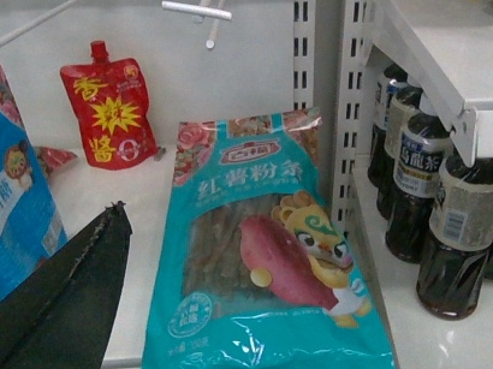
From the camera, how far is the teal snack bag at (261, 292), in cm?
Roughly 41.5 cm.
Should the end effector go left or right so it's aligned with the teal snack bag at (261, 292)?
Left.
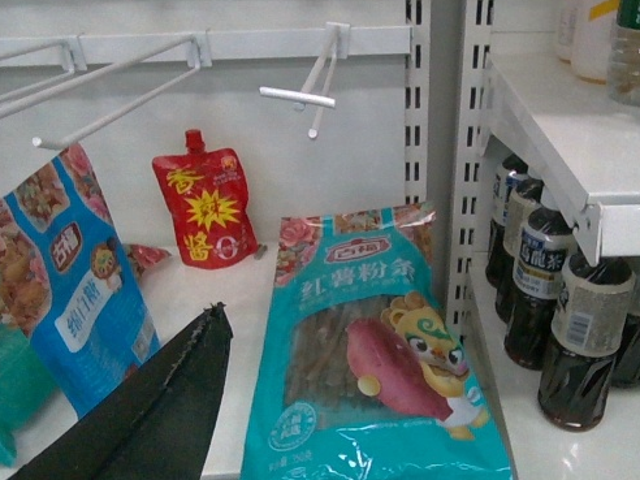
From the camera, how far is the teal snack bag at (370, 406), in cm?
Roughly 41.1 cm.
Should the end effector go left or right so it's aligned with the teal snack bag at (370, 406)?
Left.
